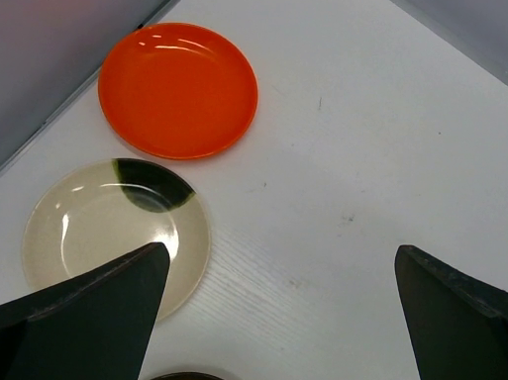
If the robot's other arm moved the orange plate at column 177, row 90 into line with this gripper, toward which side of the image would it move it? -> Right.
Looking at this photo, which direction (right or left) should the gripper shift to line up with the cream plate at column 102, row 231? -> Left.
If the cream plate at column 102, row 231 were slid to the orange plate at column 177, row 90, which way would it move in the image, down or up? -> Up.
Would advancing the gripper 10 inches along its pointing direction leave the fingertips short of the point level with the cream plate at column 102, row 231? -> No.
